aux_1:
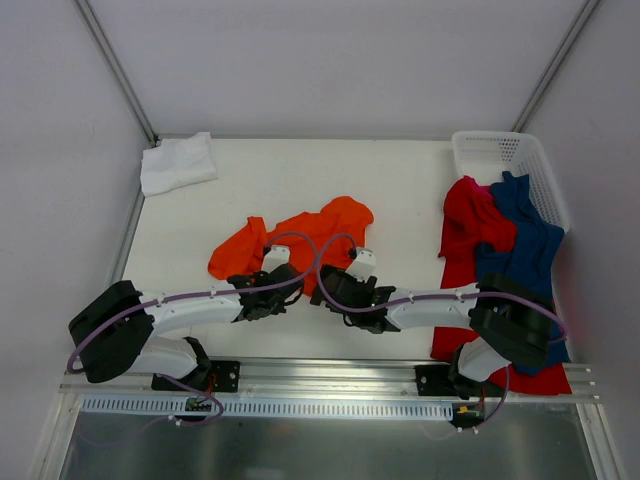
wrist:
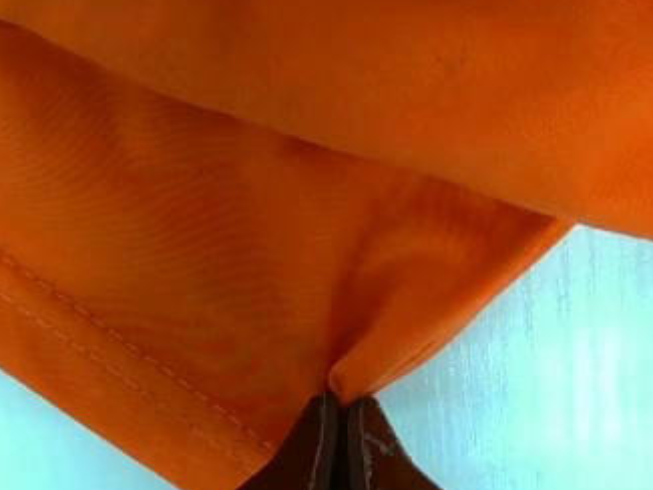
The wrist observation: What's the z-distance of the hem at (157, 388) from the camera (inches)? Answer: 6 inches.
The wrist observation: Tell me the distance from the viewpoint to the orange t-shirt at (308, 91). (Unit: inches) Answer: 5 inches.
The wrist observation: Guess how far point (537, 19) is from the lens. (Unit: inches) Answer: 4 inches.
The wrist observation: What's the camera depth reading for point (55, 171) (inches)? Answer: 5 inches.
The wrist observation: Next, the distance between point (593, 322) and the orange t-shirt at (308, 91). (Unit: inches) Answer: 3 inches.
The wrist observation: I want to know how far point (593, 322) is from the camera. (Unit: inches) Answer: 6 inches.
